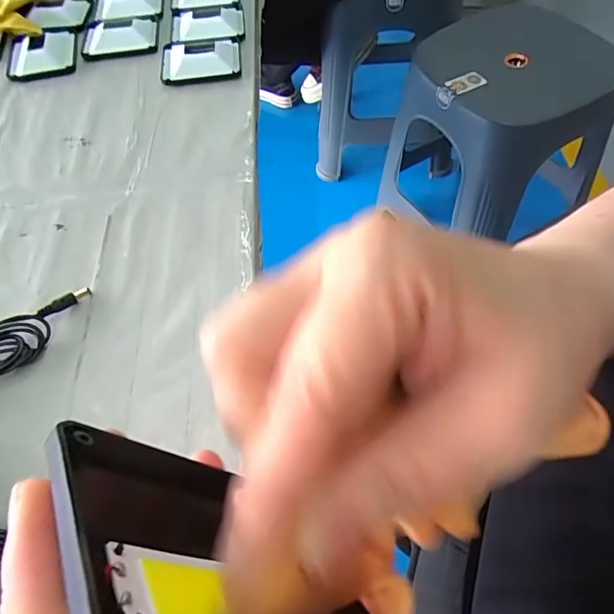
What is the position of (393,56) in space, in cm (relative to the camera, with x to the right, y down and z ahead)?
(27.1, -78.7, 152.1)

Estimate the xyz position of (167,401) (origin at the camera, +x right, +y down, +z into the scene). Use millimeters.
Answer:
(-88, 60, 308)

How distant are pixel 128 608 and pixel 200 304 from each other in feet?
0.851

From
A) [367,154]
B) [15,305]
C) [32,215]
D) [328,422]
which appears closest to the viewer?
[328,422]

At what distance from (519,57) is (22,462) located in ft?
3.393

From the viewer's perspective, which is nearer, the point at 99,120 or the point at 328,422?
the point at 328,422

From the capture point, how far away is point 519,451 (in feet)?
0.355

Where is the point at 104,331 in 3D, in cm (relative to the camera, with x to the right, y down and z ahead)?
(-14.0, 1.7, 33.5)

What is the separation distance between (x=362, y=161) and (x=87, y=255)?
1202 mm

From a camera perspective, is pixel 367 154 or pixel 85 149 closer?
pixel 85 149

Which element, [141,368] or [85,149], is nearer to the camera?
[141,368]

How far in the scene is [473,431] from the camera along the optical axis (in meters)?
0.107

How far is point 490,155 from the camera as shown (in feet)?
3.074

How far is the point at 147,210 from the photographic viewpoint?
0.400 metres

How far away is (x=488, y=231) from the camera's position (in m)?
1.119

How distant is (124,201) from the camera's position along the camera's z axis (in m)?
0.403

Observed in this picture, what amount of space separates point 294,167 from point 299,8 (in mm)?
499

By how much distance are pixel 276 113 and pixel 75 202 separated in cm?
130.2

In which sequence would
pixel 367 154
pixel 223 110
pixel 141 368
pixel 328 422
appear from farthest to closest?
pixel 367 154
pixel 223 110
pixel 141 368
pixel 328 422

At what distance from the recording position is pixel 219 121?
449 millimetres

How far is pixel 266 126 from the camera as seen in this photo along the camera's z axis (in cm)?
150.2

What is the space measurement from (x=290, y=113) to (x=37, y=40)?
117.9 cm

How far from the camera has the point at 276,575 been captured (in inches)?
3.83
